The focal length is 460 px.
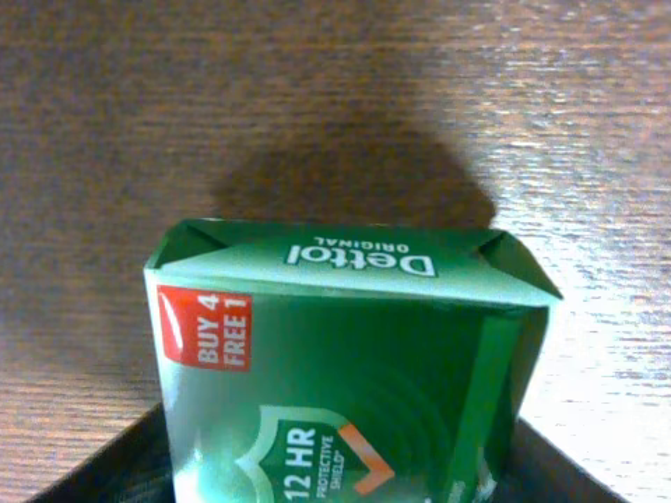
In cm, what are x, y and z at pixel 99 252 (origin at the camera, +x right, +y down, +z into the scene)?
(-4.3, 0.0, 8.2)

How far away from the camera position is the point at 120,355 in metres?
0.091

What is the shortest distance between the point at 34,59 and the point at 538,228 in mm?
88

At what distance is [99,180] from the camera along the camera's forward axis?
0.076 m

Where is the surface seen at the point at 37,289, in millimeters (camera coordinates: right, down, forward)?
(-58, 7, 85)

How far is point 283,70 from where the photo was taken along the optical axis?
0.229 feet

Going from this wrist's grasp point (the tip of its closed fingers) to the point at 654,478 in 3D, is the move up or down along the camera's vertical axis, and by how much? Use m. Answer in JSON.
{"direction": "down", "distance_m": 0.018}

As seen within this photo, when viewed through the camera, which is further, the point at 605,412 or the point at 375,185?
the point at 605,412

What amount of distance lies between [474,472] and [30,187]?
0.086 metres

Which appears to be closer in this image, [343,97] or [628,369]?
[343,97]

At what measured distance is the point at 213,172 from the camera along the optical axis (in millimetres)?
76

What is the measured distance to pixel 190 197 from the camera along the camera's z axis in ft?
0.255

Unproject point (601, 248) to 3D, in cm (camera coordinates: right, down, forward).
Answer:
(4.8, -0.1, 8.2)

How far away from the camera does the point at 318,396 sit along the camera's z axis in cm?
6.2

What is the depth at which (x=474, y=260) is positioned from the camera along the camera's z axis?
6.8 cm

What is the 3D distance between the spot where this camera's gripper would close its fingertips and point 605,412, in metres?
0.062

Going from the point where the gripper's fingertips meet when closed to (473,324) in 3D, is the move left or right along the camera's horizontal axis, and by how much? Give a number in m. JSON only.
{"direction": "right", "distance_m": 0.022}

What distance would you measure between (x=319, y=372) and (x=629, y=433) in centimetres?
8.1

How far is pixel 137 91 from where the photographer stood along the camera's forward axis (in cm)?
7.1

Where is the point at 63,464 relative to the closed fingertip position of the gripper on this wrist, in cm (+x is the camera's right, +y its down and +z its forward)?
(-6.0, 1.6, 0.8)

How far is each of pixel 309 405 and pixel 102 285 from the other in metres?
0.049

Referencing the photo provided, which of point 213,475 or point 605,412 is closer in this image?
point 213,475

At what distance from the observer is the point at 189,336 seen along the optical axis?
0.058m

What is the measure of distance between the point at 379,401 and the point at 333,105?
0.148 feet
